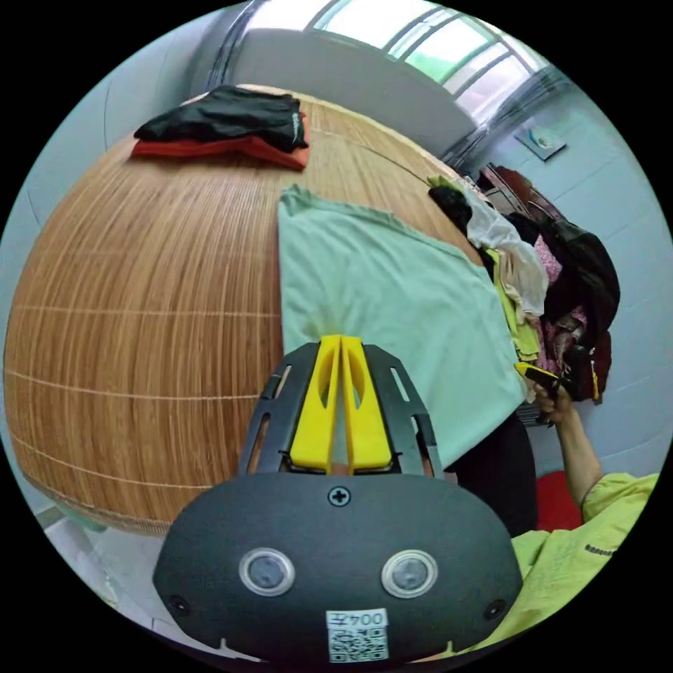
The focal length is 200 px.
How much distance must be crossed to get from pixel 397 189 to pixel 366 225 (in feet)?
0.79

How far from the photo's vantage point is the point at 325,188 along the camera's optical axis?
0.806ft

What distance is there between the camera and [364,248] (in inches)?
8.79

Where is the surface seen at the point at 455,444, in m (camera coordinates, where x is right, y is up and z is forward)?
(0.142, -0.122, 0.198)

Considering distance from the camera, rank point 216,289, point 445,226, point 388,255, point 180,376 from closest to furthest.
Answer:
point 180,376 → point 216,289 → point 388,255 → point 445,226

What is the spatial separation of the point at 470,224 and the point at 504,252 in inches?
5.43

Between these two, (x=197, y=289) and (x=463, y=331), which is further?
(x=463, y=331)

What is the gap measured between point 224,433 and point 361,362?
0.344 feet

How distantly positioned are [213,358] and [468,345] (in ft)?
1.06

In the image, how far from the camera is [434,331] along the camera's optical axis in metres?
0.23

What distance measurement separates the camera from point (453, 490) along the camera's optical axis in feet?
0.15

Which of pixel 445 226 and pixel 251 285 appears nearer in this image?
pixel 251 285

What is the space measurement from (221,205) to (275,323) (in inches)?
6.24

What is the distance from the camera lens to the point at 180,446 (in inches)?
3.83

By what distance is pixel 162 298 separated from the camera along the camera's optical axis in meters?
0.12

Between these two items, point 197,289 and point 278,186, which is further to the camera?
point 278,186

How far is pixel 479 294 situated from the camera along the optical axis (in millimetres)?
343

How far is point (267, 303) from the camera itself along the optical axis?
15.8 centimetres

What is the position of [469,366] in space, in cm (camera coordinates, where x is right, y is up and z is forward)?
(19.2, -3.4, 25.3)

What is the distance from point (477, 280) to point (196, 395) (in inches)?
19.49

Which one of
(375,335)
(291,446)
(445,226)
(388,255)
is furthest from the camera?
(445,226)

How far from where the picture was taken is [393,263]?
0.24 m

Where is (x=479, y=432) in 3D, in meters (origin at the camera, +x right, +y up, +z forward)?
(0.198, -0.124, 0.220)
